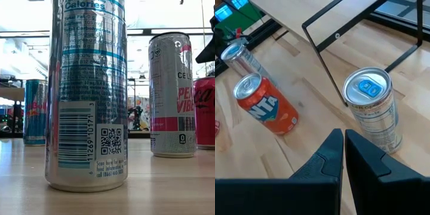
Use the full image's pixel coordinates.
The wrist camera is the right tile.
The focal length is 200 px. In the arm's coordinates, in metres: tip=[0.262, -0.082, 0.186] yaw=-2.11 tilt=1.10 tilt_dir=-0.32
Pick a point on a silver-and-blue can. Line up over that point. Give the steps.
Silver-and-blue can: pixel (371, 110)
Going straight down, the gripper lands at: (396, 210)
Offset right in the picture ≈ 0.007 m (measured parallel to the ground, though from here the point appears left of the landing spot)
Offset up in the picture ≈ 0.068 m
Picture right, in the arm's axes = (cos(yaw), sin(yaw)) = (cos(-2.11), sin(-2.11)) = (-0.513, -0.858)
Picture up, in the arm's axes = (-sin(yaw), cos(yaw)) = (0.858, -0.513)
Move = offset right × picture right + offset up × picture up = 0.007 × (-0.513, -0.858) + 0.068 × (0.858, -0.513) = (0.055, -0.041) m
Goal = tip + move = (0.262, -0.082) + (0.055, -0.041) = (0.317, -0.123) m
Length of the move = √(0.055² + (-0.041)²) = 0.069 m
Already lined up (within 0.02 m)? 0.069 ≥ 0.02, so no
